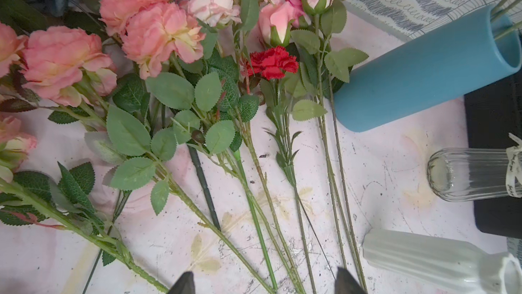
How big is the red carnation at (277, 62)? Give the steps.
True size ≈ 6.4 cm
Opposite edges: (247, 70), (296, 58)
Size in the image = √((296 - 247)² + (70 - 58)²) = 50 px
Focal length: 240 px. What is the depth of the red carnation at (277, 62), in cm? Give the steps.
Depth = focal length · true size / size in the image = 240 · 6.4 / 50 = 30.7 cm
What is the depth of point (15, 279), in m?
0.22
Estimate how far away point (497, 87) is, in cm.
55.2
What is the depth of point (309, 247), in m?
0.36
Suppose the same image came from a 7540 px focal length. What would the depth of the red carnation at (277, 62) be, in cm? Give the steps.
Depth = focal length · true size / size in the image = 7540 · 6.4 / 50 = 965.1 cm
